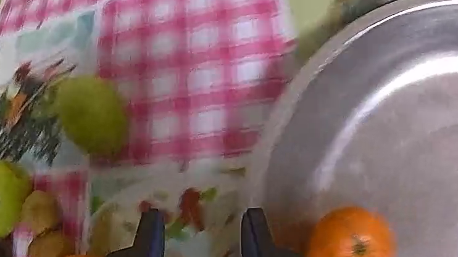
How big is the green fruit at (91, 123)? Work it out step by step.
True size ≈ 4.4 cm
Edges: (91, 76), (91, 155)
Size in the image = 155 - 76 = 79 px
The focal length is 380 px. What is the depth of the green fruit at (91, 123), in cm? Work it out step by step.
Distance = focal length * true size / size in the image = 380 * 4.4 / 79 = 21.2 cm
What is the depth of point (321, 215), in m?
0.167
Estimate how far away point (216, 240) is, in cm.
18.2
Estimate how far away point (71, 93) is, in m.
0.202
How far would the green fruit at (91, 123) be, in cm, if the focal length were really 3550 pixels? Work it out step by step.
Distance = focal length * true size / size in the image = 3550 * 4.4 / 79 = 197.7 cm
